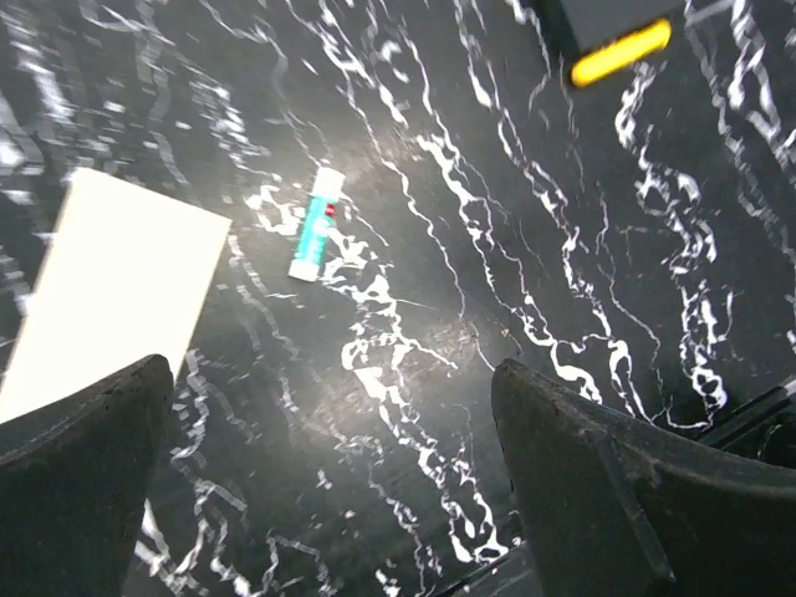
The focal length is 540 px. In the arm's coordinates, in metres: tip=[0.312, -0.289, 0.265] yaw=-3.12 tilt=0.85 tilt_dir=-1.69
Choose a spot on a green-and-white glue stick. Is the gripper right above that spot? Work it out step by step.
Green-and-white glue stick: pixel (306, 264)
Spot straight below the gripper: (279, 314)
Error right in the picture ≈ 0.020 m
Error up in the picture ≈ 0.038 m
Picture right, in the arm's axes = (cos(yaw), sin(yaw)) = (cos(-3.12), sin(-3.12)) = (-1.000, -0.022)
Picture up, in the arm's axes = (-sin(yaw), cos(yaw)) = (0.022, -1.000)
Move = error right · picture right + error up · picture up = 0.020 · (-1.000, -0.022) + 0.038 · (0.022, -1.000) = (-0.019, -0.038) m
New position = tip + move = (0.312, -0.289) + (-0.019, -0.038) = (0.293, -0.327) m
Distance to move = √((-0.019)² + (-0.038)²) = 0.042 m
Lined up (within 0.02 m)? 0.042 ≥ 0.02, so no
